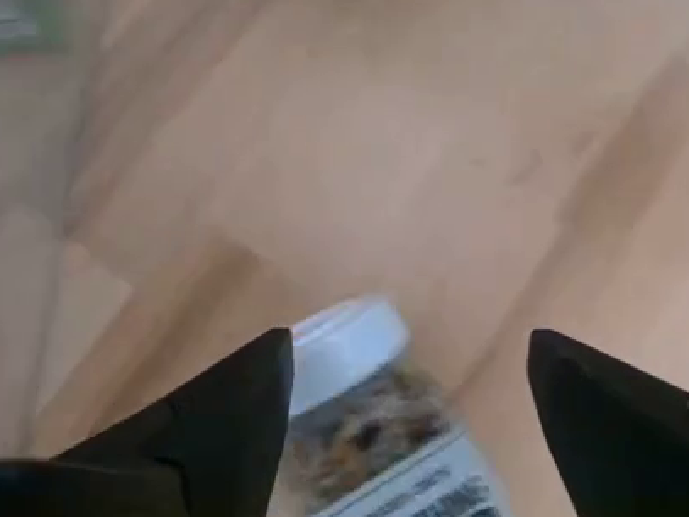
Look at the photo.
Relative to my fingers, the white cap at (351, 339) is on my left.
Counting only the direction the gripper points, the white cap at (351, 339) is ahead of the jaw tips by 17 millimetres.
